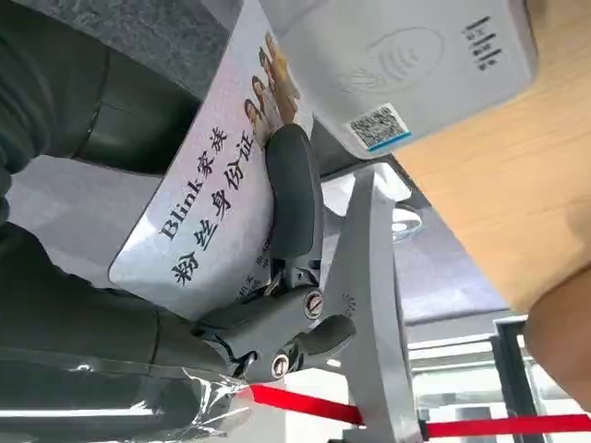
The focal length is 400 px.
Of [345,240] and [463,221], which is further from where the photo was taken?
[345,240]

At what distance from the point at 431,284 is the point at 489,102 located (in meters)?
2.531

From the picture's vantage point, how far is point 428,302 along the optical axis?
2874mm

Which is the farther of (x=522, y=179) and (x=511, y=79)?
(x=522, y=179)

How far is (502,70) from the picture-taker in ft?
0.516

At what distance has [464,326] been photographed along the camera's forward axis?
10.564 ft

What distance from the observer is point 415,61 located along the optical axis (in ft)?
0.504

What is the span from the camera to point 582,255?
1.241ft

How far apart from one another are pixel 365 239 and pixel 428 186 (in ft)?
3.545

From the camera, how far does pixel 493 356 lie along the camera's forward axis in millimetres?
3233

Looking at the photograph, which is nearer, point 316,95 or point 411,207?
point 316,95

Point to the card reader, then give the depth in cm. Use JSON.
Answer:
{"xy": [411, 55], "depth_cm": 15.1}

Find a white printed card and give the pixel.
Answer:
(211, 197)

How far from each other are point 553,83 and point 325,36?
132 mm

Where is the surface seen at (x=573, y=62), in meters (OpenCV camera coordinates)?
(0.132, -0.076, 0.192)

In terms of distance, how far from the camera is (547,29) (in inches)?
6.97

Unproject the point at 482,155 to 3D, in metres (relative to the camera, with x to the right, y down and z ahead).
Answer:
(0.116, -0.041, 0.251)

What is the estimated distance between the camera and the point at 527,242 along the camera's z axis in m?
0.356

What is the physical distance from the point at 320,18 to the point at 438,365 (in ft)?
12.933
